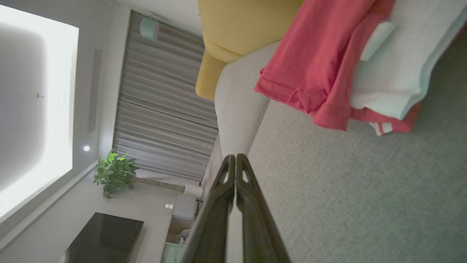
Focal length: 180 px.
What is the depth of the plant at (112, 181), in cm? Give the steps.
Real size ≈ 72.8 cm
Endpoints: (108, 198), (120, 156)
Size in pixels = √((120 - 108)² + (198 - 156)²) = 44 px
Distance = focal length × real size / size in pixels = 180 × 72.8 / 44 = 297.8 cm
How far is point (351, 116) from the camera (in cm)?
14.0
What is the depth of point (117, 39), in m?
2.955
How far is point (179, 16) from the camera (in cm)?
223.7
